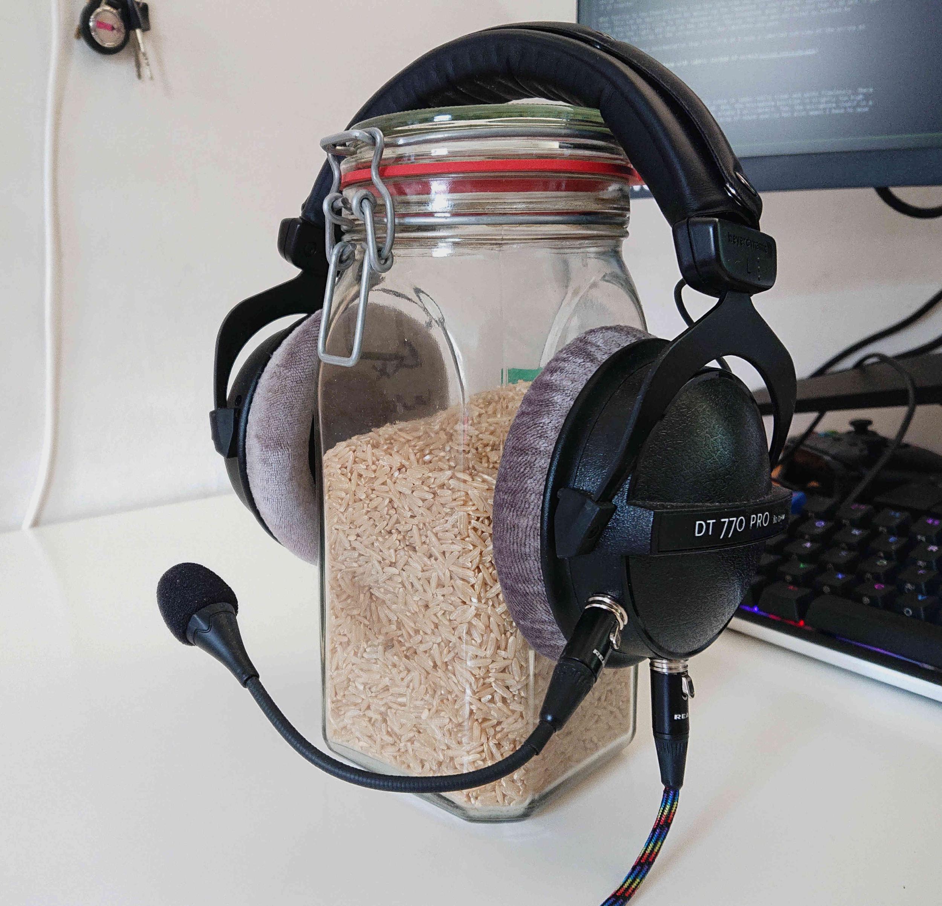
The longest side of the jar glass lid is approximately 9.5 cm.
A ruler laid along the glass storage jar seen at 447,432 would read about 24.0 cm.
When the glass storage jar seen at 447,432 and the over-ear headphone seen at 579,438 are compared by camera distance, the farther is the glass storage jar.
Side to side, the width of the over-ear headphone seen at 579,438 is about 17.4 cm.
